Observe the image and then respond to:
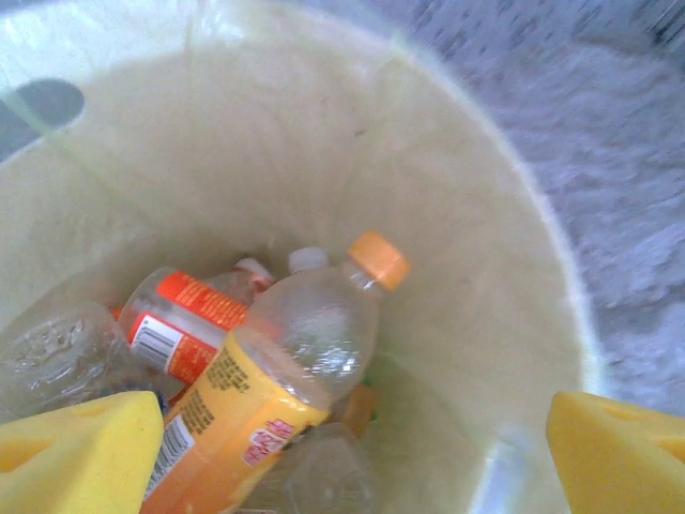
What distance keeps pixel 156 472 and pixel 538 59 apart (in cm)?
68.0

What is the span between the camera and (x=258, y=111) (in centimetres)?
22.0

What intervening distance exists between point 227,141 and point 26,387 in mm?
158

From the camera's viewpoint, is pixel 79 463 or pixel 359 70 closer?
pixel 79 463

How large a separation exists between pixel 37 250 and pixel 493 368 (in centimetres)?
23.7

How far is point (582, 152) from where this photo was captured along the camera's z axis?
1.833 ft

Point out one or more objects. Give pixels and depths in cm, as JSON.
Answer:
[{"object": "orange-capped bottle", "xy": [310, 332], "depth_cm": 19.2}, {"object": "red-labelled bottle", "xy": [177, 321], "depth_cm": 23.8}]

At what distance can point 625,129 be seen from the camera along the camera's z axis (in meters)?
0.585

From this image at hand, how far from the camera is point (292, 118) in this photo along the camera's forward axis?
22.0 cm

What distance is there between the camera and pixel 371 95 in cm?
18.9

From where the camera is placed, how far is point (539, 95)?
1.915 feet

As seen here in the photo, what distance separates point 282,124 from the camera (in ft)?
0.743

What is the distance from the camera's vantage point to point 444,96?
0.552 feet

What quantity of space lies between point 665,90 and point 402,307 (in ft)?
2.052

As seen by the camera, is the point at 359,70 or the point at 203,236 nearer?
the point at 359,70

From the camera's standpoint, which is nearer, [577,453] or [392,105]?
[577,453]

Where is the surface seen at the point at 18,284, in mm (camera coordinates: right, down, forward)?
(-170, 14, 214)

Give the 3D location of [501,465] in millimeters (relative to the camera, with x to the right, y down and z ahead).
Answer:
(56, 76, 152)
